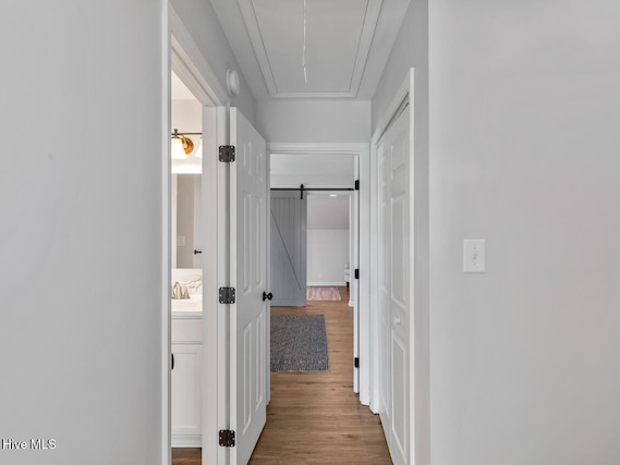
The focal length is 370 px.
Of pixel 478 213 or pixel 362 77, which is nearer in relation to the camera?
pixel 478 213

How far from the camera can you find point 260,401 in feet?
8.53

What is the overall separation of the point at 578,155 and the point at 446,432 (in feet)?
3.93

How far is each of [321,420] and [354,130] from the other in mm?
2250

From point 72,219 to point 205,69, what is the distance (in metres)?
1.13

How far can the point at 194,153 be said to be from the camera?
2.81 metres

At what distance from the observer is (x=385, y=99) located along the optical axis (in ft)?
7.77

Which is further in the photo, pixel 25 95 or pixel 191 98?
pixel 191 98

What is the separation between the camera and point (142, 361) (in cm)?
108

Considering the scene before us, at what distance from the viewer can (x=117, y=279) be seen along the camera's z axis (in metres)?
0.94

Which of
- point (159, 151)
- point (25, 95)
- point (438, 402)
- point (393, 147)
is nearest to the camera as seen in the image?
point (25, 95)

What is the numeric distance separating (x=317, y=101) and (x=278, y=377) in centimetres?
253

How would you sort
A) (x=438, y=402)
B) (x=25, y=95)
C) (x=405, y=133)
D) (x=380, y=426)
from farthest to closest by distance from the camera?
(x=380, y=426) → (x=405, y=133) → (x=438, y=402) → (x=25, y=95)

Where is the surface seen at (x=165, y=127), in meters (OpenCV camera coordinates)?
(-0.48, -0.35, 1.23)

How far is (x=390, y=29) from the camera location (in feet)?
6.48

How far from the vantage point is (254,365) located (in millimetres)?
2466

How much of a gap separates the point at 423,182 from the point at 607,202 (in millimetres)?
706

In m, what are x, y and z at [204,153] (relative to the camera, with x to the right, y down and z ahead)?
(-0.56, -0.42, 1.99)

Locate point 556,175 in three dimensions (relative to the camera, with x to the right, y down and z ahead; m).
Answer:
(0.96, -0.22, 1.47)

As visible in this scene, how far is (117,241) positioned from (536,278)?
1480 mm

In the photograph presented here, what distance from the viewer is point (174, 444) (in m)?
2.37

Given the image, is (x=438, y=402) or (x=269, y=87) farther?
(x=269, y=87)

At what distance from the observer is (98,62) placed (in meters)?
0.86
